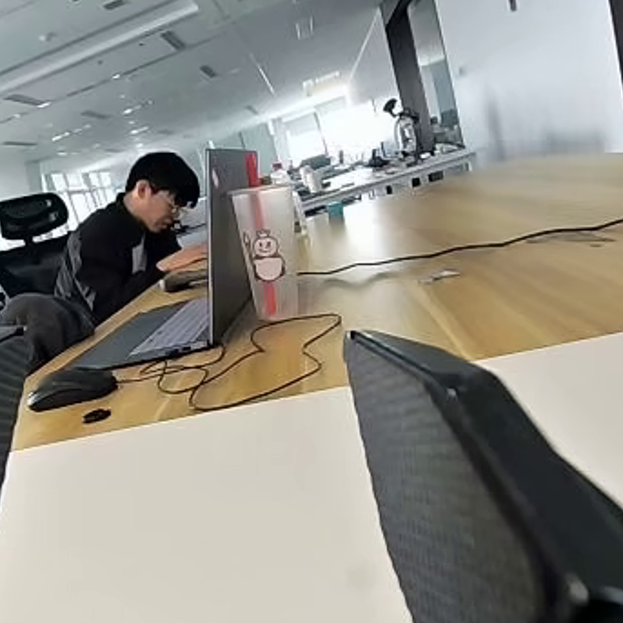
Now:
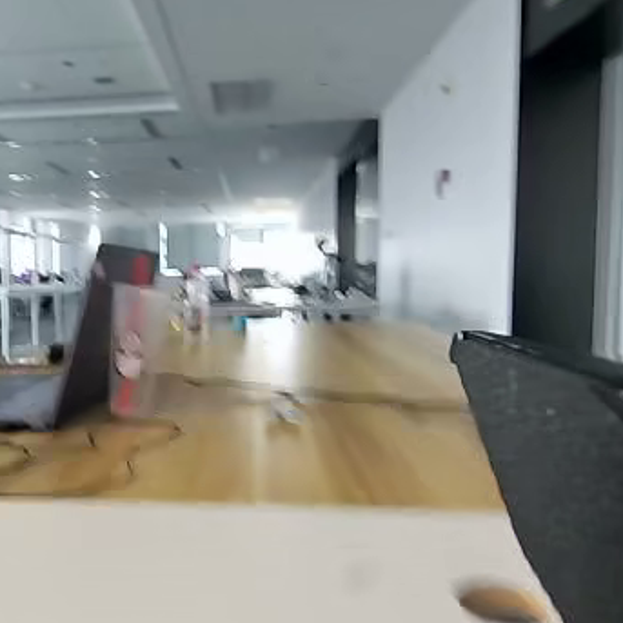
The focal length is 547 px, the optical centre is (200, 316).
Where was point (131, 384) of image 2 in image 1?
[274, 285]
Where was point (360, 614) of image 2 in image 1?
out of view
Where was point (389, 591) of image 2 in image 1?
out of view
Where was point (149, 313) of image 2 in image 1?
[274, 211]
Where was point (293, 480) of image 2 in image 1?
[494, 329]
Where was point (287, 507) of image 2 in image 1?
[509, 353]
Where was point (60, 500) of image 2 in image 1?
[267, 401]
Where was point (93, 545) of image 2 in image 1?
[327, 430]
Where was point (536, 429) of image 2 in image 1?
on the gripper
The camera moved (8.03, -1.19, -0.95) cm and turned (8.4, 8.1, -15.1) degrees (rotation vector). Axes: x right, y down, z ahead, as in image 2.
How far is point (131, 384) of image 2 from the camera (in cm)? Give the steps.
In image 1: (274, 285)
Lens distortion: small
Corrected for the turn = (274, 285) rotated by (-8.4, -8.1, 15.1) degrees = (192, 375)
Shift in x = 192 - 131 = 61 px
Pixels from centre = 192 - 200 = -8 px
Depth = (focal length * move right - pixels from centre * move ahead) / shift = (547 * 8.03 - (-8) * (-0.95)) / 61 = (4392.41 - 7.6) / 61 = 4384.81 / 61 = 71.9 cm
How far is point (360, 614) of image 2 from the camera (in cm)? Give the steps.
In image 1: out of view, so can't triangulate
Depth ~ 30.6 cm
